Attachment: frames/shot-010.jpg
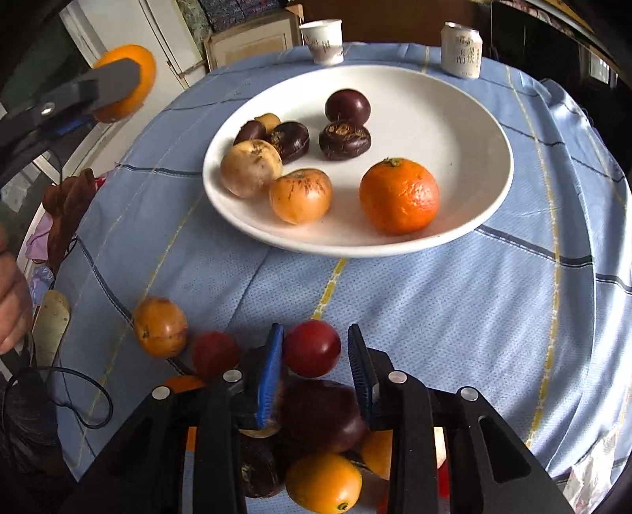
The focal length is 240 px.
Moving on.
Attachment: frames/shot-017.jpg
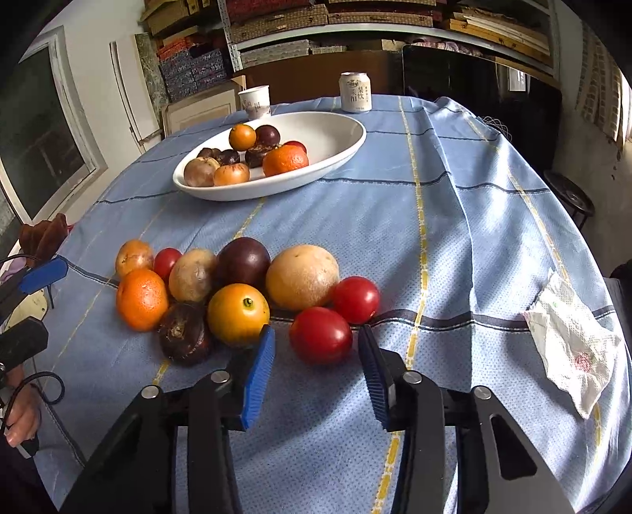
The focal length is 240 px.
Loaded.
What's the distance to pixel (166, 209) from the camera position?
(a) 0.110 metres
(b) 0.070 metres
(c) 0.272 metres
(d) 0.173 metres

(c)

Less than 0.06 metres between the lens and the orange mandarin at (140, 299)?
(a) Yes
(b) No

(b)

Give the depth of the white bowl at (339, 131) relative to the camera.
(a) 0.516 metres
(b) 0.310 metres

(b)

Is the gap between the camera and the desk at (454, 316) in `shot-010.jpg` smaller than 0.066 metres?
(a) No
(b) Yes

(a)

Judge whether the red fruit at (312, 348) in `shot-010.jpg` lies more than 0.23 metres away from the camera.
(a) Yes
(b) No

(b)

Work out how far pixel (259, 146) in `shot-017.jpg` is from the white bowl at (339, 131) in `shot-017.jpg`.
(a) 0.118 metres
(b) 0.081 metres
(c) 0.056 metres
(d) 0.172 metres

(a)

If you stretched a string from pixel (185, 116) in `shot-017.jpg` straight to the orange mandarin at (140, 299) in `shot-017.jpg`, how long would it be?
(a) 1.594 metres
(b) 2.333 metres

(a)

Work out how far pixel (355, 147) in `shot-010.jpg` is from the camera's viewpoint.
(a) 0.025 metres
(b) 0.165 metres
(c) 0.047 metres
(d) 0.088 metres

(b)

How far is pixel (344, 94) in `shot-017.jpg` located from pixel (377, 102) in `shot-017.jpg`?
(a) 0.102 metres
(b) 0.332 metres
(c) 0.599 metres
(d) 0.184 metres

(a)

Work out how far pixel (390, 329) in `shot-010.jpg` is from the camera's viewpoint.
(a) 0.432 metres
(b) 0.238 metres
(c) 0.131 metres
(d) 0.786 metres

(c)

